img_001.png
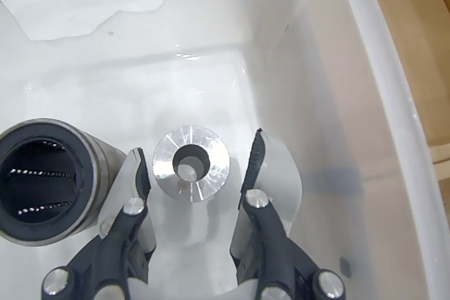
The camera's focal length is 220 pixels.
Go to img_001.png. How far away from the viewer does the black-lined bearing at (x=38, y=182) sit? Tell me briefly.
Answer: Maybe 104 millimeters.
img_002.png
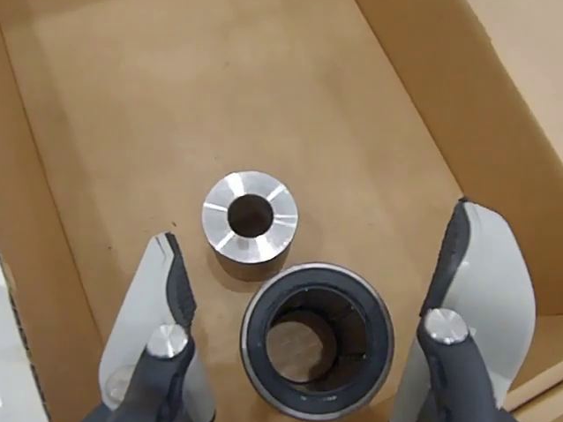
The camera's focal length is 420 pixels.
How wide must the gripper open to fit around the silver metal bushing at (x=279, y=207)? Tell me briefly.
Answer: It's about 38 millimeters across.
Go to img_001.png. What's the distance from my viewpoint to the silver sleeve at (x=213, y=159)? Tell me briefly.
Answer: 109 millimeters.
